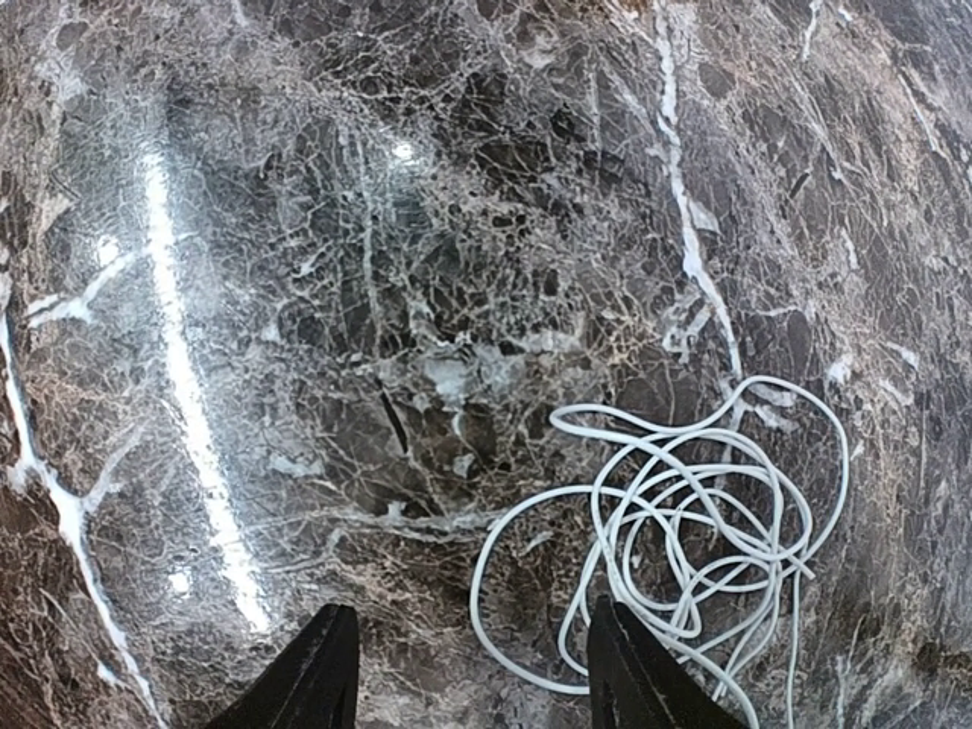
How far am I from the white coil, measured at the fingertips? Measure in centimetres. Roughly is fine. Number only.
7
